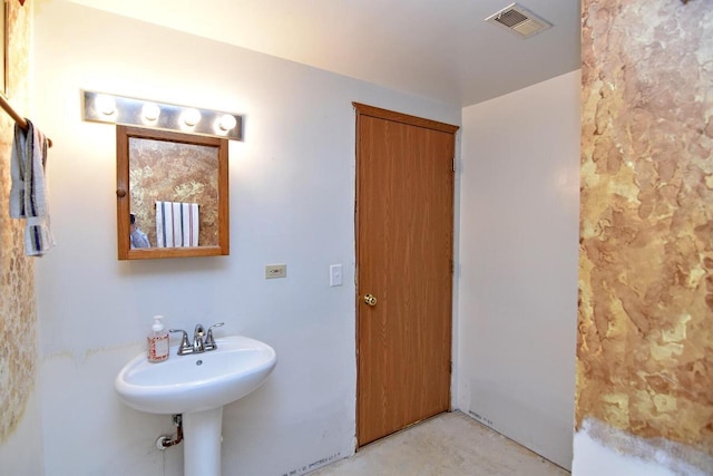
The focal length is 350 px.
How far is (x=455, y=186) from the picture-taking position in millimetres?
2641

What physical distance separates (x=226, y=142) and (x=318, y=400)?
1.52m

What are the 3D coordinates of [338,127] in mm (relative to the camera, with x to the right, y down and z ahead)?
(-109, -657, 2055)

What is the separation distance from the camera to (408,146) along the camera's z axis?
2355 millimetres

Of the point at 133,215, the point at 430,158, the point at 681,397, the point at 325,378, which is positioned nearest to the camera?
the point at 681,397

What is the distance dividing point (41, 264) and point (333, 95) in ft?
5.25

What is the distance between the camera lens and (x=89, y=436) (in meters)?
1.46

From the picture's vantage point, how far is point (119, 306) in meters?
1.50

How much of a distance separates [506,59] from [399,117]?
70 centimetres

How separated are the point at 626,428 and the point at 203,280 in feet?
5.46

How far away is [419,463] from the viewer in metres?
2.10

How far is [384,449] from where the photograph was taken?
221 centimetres

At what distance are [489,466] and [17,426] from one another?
2271 mm

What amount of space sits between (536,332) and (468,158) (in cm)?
131

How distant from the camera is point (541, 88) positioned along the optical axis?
2127mm

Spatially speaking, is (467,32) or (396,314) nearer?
(467,32)

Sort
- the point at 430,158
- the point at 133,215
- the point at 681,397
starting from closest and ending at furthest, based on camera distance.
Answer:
the point at 681,397 < the point at 133,215 < the point at 430,158

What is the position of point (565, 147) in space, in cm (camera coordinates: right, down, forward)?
(123, -53, 203)

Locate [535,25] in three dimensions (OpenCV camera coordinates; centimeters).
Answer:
(79, -94, 152)

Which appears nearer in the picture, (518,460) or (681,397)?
(681,397)

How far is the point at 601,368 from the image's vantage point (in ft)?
3.04

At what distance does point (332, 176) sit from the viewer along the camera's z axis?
205cm

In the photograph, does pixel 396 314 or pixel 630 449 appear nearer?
pixel 630 449
